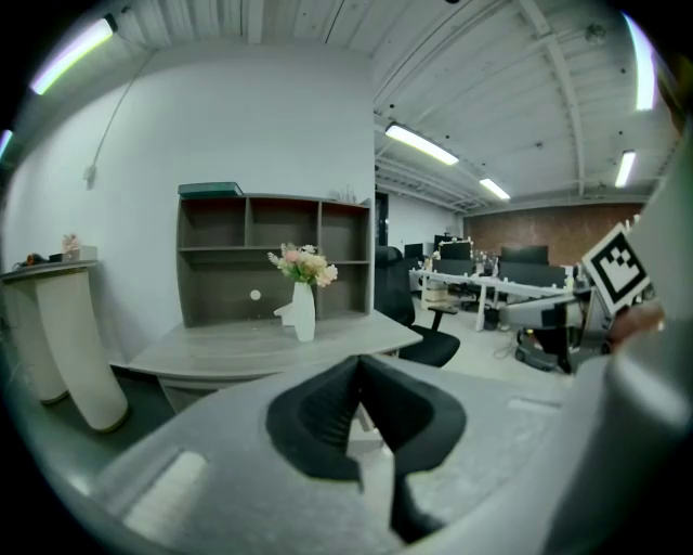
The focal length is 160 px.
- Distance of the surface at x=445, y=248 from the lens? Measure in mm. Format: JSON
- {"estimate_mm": 2527}
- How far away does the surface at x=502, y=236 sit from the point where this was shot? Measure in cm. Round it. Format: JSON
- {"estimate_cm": 342}
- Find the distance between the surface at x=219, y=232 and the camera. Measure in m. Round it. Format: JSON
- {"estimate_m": 0.63}
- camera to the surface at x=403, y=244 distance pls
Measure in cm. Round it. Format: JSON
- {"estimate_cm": 400}
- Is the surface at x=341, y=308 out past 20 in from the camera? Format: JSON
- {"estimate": true}
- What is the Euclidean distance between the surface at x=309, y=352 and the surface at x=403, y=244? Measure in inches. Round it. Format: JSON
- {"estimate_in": 154}
